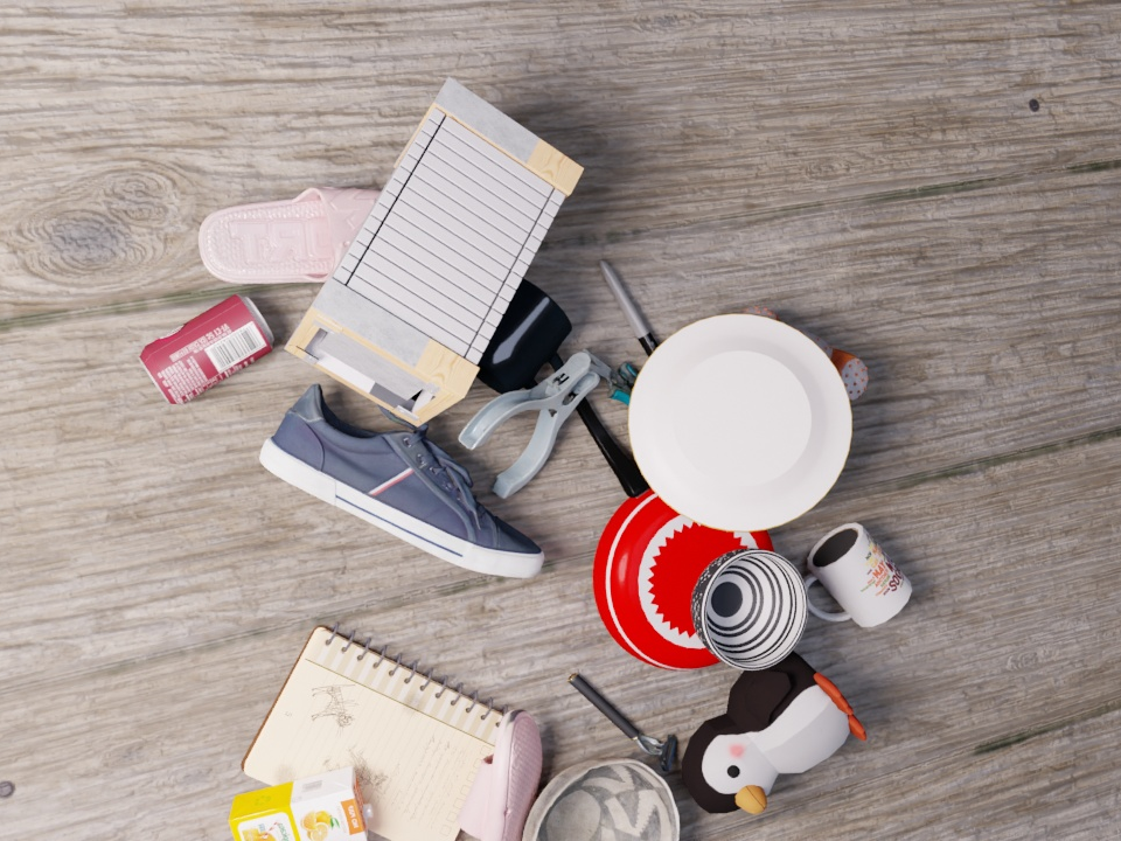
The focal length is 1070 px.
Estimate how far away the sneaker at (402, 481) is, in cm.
104.3
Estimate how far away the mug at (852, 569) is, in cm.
119.5
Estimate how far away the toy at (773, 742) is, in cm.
113.9
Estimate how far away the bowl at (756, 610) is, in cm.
109.4
